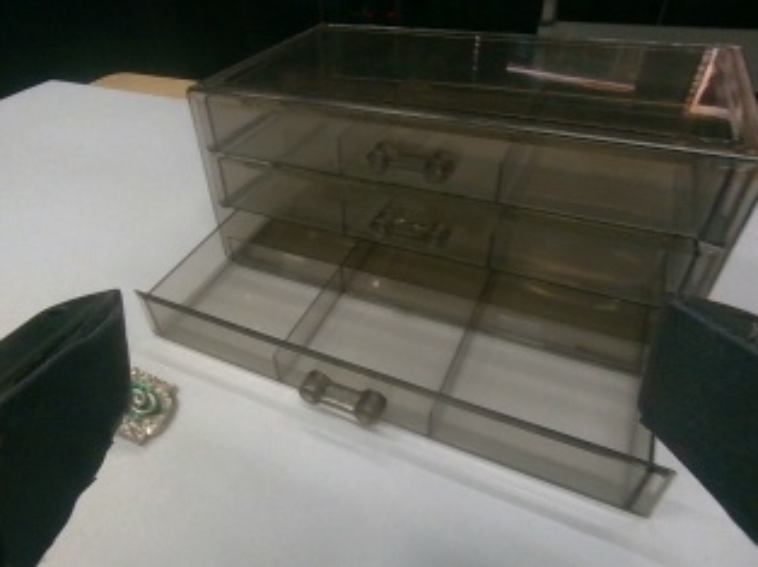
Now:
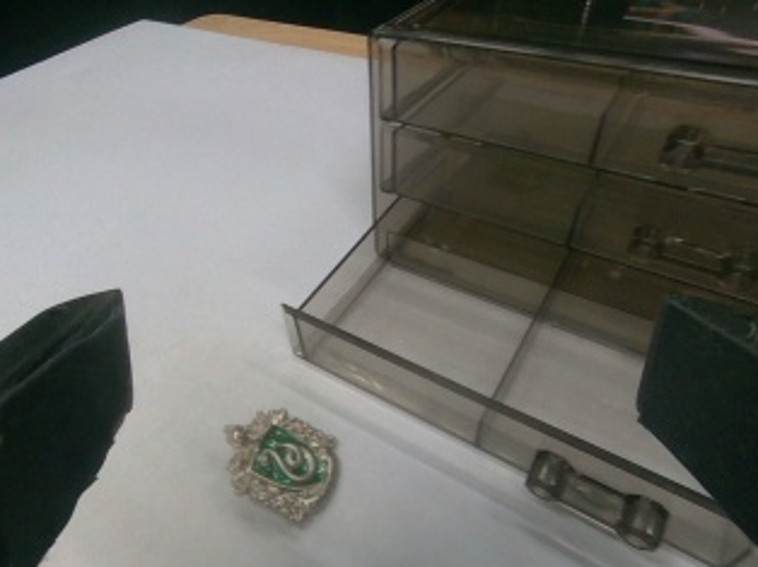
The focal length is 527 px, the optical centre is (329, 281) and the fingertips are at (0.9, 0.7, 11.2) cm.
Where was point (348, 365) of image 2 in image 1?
[195, 337]
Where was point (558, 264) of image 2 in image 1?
[349, 250]
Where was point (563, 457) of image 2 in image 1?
[325, 373]
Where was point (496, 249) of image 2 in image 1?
[306, 243]
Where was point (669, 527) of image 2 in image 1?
[389, 410]
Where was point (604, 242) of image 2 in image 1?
[363, 228]
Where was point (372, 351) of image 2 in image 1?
[202, 317]
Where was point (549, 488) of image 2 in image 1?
[312, 393]
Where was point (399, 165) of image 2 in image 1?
[231, 185]
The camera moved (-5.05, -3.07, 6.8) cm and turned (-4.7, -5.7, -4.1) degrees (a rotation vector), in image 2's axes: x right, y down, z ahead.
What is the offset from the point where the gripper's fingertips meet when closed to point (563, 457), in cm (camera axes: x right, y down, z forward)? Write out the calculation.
In image 1: (325, 373)
Lens distortion: small
With the camera's turn undone = (325, 373) rotated by (4.7, 5.7, 4.1) degrees = (372, 331)
Parallax in x = 372 - 563 = -191 px
Pixels from centre = 372 - 329 = 43 px
Depth = (focal length * move right - pixels from centre * move ahead) / parallax = (527 * (-5.05) - 43 * 6.8) / (-191) = (-2661.35 - 292.4) / (-191) = -2953.75 / (-191) = 15.5 cm
Right of the camera = (x - centre x) * depth / focal length = (563 - 329) * 15.5 / 527 = 6.9 cm
Down from the camera = (y - centre y) * depth / focal length = (457 - 281) * 15.5 / 527 = 5.2 cm
Offset = (right, down, depth) - fingertips = (6.9, 5.2, 15.5) - (0.9, 0.7, 11.2) = (6.0, 4.5, 4.3) cm
Is that point where the fingertips would close? no
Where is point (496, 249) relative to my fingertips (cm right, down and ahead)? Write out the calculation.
In image 1: (306, 243)
Lens distortion: small
With the camera's turn undone = (306, 243) rotated by (4.7, 5.7, 4.1) degrees = (363, 199)
Parallax in x = 363 - 496 = -133 px
Pixels from centre = 363 - 329 = 34 px
Depth = (focal length * move right - pixels from centre * move ahead) / parallax = (527 * (-5.05) - 34 * 6.8) / (-133) = (-2661.35 - 231.2) / (-133) = -2892.55 / (-133) = 21.7 cm
Right of the camera = (x - centre x) * depth / focal length = (496 - 329) * 21.7 / 527 = 6.9 cm
Down from the camera = (y - centre y) * depth / focal length = (249 - 281) * 21.7 / 527 = -1.3 cm
Offset = (right, down, depth) - fingertips = (6.9, -1.3, 21.7) - (0.9, 0.7, 11.2) = (6.0, -2.0, 10.5) cm
Is that point where the fingertips would close? no
